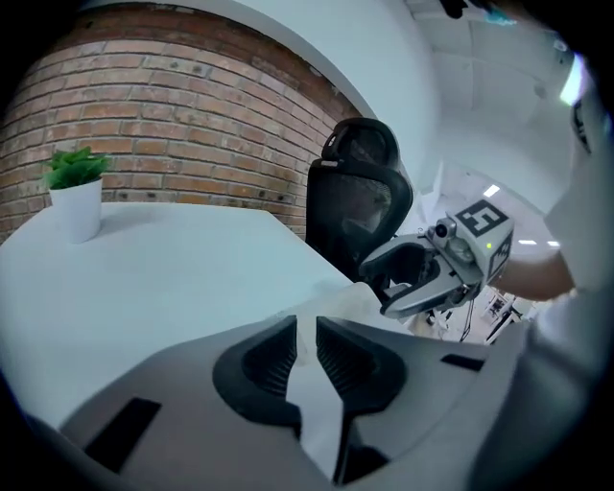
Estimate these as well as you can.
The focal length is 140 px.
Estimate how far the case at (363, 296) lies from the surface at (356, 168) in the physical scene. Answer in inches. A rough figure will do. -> 13 in
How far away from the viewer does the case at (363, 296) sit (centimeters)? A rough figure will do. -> 23 cm
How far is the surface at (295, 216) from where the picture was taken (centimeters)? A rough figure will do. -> 85 cm
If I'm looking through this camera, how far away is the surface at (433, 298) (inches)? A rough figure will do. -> 5 in
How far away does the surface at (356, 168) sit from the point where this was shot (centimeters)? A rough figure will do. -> 37 cm
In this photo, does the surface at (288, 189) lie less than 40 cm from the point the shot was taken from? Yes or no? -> no
